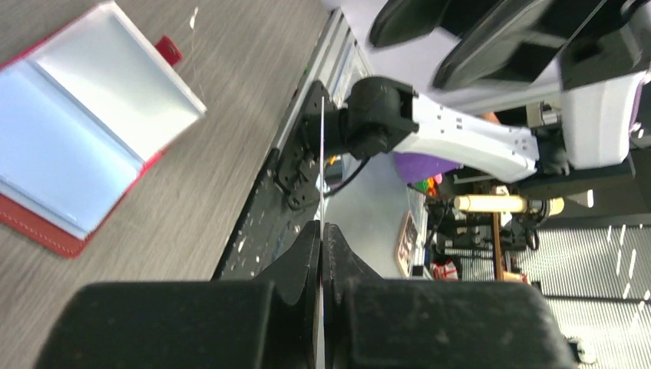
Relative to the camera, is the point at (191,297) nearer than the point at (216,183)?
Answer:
yes
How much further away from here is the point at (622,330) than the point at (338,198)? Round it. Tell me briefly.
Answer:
About 222 cm.
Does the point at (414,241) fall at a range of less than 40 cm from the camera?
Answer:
no
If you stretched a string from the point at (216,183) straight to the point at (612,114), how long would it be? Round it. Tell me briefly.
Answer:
Approximately 40 cm.
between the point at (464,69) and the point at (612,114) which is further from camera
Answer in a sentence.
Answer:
It's the point at (612,114).
